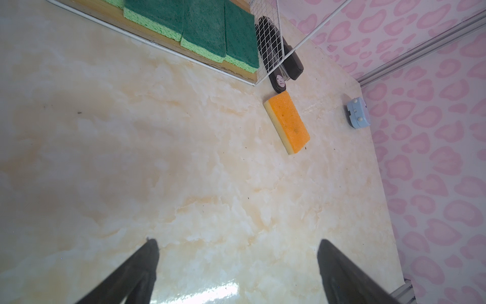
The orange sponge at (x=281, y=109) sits 12 inches from the gripper's fingertips.
